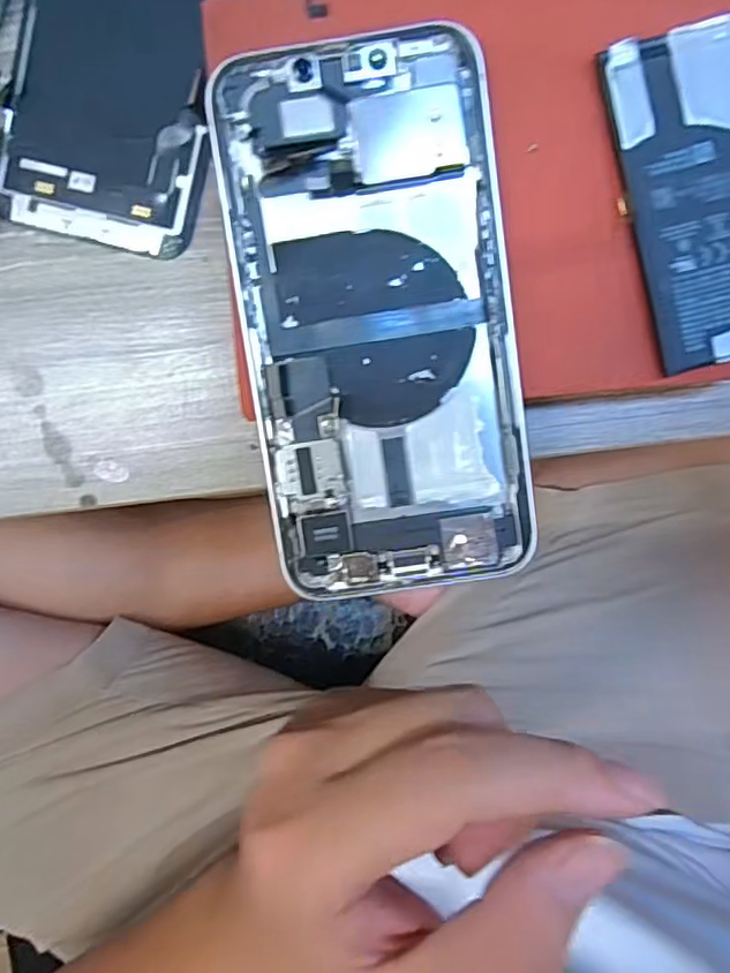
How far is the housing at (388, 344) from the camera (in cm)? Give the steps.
Endpoints: (329, 39), (414, 590)
Physical size ≈ 15.3 cm
Size in pixels = sqrt((414 - 329)^2 + (590 - 39)^2) = 558 px
Focal length ≈ 680 px
Distance from the camera = focal length * physical size / size in pixels = 680 * 15.3 / 558 = 18.6 cm
